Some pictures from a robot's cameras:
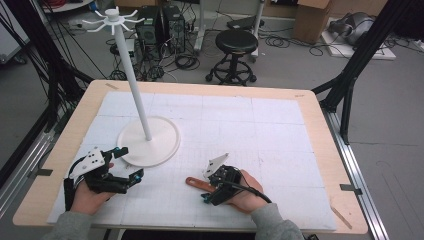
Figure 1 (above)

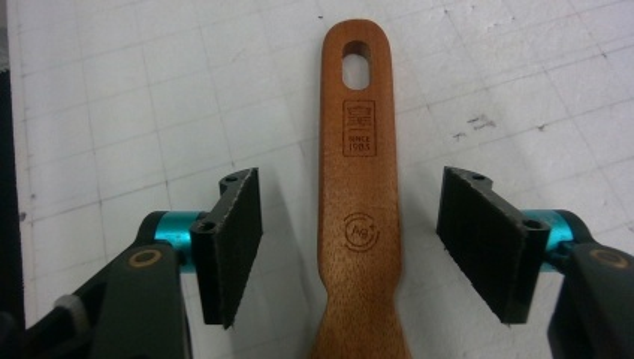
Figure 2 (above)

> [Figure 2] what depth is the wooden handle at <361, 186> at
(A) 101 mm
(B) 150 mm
A
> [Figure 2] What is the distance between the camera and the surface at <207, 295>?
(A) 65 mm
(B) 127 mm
A
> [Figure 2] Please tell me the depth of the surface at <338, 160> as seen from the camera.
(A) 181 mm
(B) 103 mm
B
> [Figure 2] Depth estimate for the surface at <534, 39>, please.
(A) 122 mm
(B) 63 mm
A
